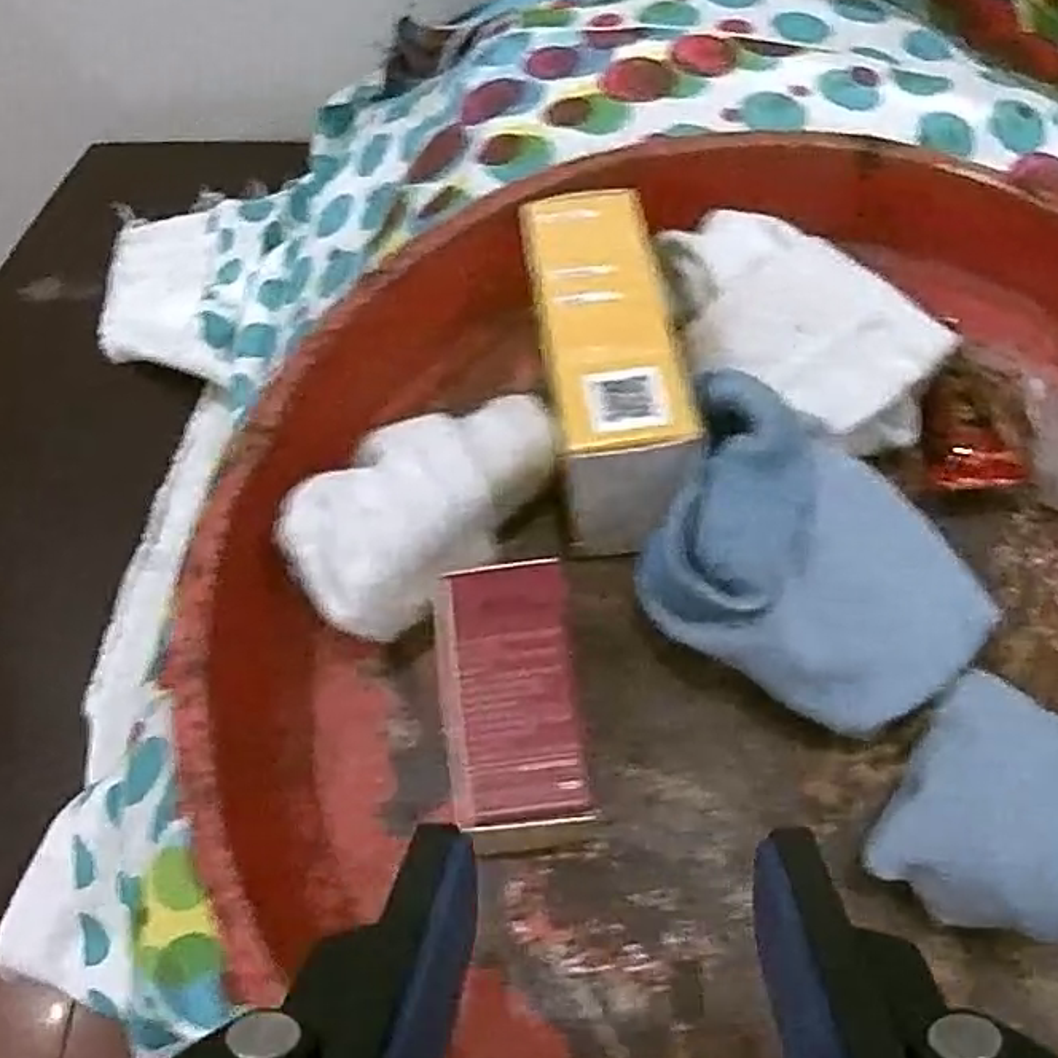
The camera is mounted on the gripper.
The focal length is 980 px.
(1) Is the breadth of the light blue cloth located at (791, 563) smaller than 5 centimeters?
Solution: No.
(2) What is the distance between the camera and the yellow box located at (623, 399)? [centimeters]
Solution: Roughly 22.2 centimeters.
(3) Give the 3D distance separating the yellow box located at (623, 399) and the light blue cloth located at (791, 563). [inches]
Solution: Roughly 2.1 inches.
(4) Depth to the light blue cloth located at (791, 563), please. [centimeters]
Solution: Roughly 21.0 centimeters.
